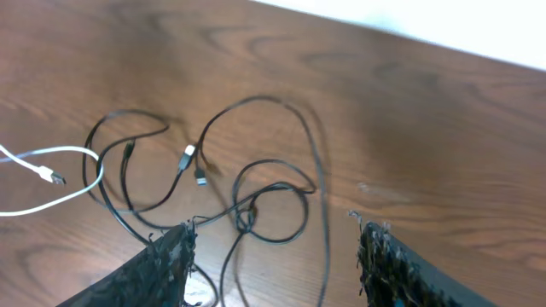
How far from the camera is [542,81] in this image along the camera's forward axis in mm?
493

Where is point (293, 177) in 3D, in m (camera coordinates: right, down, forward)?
(0.039, 0.042, 0.454)

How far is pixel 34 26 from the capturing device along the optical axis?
1.776ft

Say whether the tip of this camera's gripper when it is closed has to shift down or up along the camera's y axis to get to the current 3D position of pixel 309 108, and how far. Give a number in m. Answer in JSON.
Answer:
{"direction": "up", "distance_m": 0.111}

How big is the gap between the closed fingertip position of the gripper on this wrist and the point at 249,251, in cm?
35.2

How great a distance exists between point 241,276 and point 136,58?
432 millimetres

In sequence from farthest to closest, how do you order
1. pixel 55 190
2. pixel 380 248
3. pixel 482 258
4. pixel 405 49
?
pixel 405 49, pixel 55 190, pixel 482 258, pixel 380 248

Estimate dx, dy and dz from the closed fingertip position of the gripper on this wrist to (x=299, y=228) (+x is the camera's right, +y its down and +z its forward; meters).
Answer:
(0.047, 0.084, 0.339)

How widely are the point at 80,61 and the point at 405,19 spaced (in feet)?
1.987

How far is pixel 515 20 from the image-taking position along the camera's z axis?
43.6 centimetres

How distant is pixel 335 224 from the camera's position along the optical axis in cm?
43.4

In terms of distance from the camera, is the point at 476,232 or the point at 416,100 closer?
the point at 476,232

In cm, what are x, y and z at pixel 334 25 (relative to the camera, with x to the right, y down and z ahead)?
(12.5, -24.5, 53.1)

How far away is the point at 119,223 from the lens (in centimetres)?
43.9

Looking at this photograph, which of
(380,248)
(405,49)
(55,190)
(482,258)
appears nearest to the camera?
(380,248)

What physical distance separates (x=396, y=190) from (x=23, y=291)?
0.596 metres

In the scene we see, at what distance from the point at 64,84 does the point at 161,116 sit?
199mm

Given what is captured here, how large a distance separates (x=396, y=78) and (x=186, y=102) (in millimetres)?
380

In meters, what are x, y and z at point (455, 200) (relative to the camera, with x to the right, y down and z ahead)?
(0.297, 0.078, 0.440)

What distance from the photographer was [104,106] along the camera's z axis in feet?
1.618

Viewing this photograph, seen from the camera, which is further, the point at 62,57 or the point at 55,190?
the point at 62,57

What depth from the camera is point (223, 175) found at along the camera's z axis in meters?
0.457

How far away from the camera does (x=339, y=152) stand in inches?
18.28

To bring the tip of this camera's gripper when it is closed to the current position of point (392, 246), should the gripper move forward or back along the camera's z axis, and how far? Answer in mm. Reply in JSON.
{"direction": "back", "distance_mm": 18}

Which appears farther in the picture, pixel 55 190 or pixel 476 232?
pixel 55 190

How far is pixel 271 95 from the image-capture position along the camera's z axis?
494 mm
